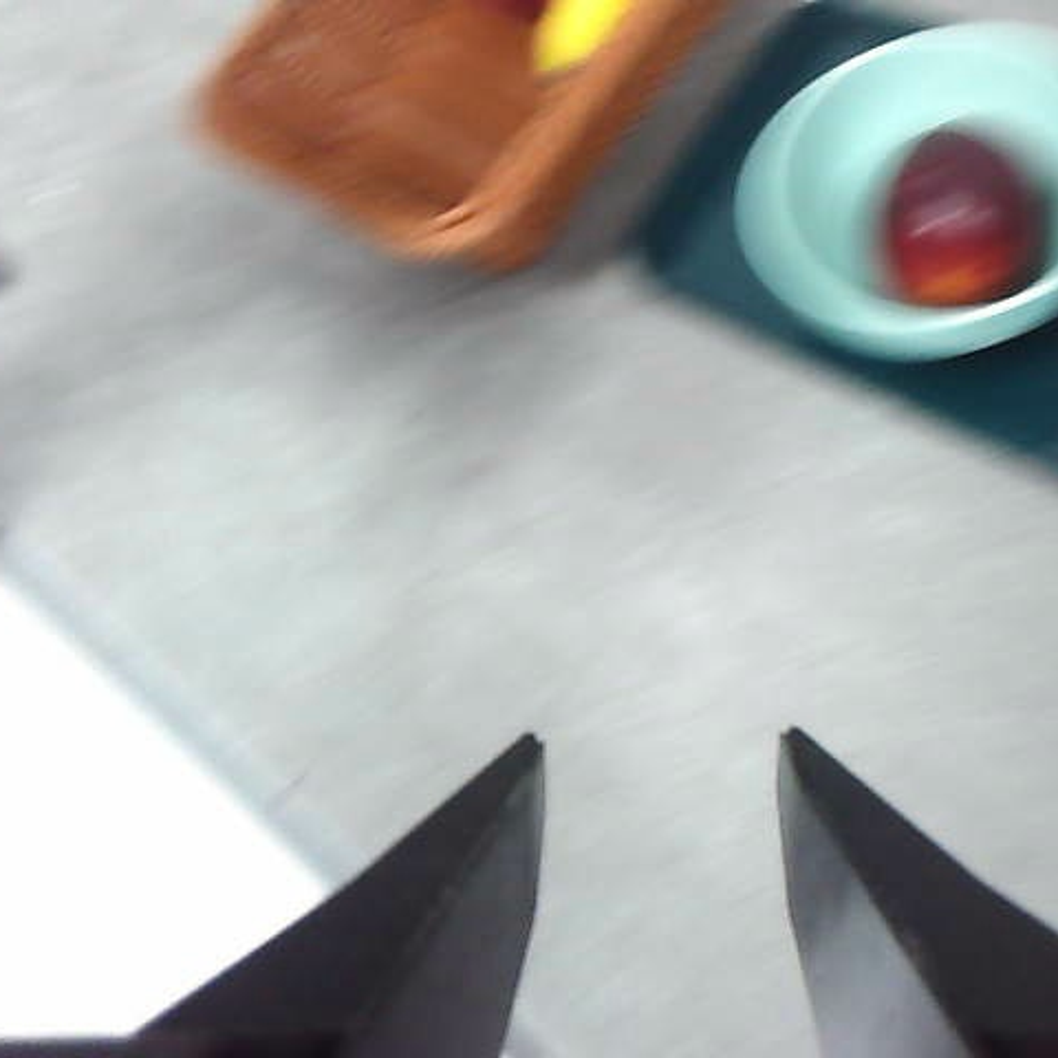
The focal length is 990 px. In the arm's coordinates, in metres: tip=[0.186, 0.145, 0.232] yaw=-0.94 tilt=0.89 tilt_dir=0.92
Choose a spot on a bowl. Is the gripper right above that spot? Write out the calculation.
Bowl: pixel (827, 195)
Where the gripper would land: (887, 920)
Offset right in the image ≈ 0.009 m (measured parallel to the ground, though from here the point appears left of the landing spot)
Offset up in the image ≈ 0.248 m
Image right, in the arm's axes = (cos(yaw), sin(yaw)) = (cos(-0.94), sin(-0.94)) = (0.590, -0.808)
Image up, in the arm's axes = (-sin(yaw), cos(yaw)) = (0.808, 0.590)
Move = offset right * image right + offset up * image up = 0.009 * (0.590, -0.808) + 0.248 * (0.808, 0.590) = (0.206, 0.139) m
Target = tip + move = (0.186, 0.145) + (0.206, 0.139) = (0.392, 0.284) m
Distance to move = sqrt(0.206^2 + 0.139^2) = 0.249 m
Lined up (within 0.02 m)? 0.249 >= 0.02, so no
